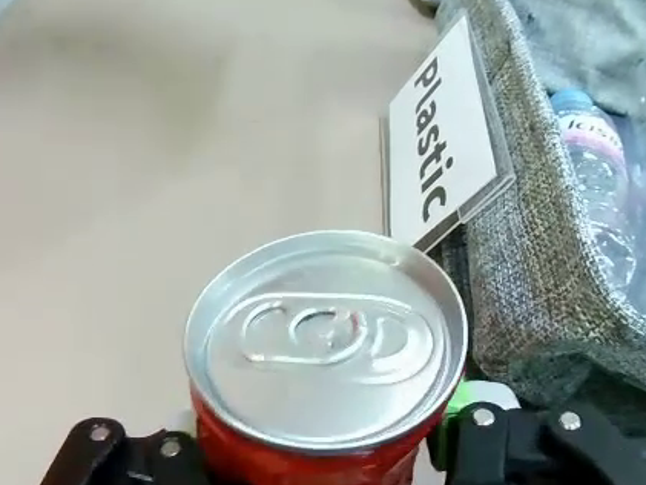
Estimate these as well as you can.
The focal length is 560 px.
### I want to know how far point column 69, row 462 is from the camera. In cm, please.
Point column 69, row 462 sits about 9.1 centimeters away.

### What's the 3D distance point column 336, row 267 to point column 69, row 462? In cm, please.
It's about 6.5 centimeters.

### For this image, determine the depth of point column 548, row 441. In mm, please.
Close to 99 millimeters.

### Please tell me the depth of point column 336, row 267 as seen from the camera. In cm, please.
Estimated at 11.4 centimeters.

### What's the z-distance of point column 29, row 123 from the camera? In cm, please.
Roughly 28.5 centimeters from the viewpoint.

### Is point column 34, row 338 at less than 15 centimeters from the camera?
No

